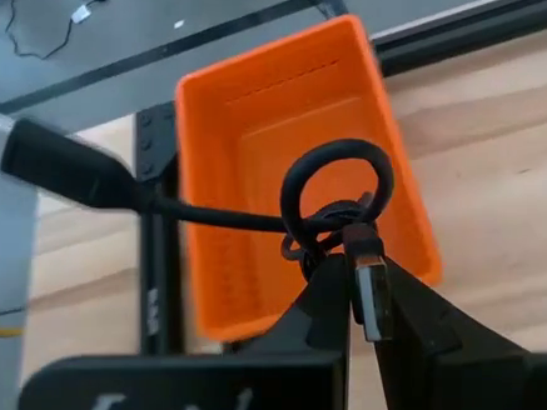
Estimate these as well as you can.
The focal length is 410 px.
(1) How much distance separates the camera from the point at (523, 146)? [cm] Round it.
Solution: 23
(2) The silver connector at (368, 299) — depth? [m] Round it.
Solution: 0.08
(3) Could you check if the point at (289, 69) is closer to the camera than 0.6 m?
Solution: Yes
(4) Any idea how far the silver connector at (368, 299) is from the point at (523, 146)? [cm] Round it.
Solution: 21
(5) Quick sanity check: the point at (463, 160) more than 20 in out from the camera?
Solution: No
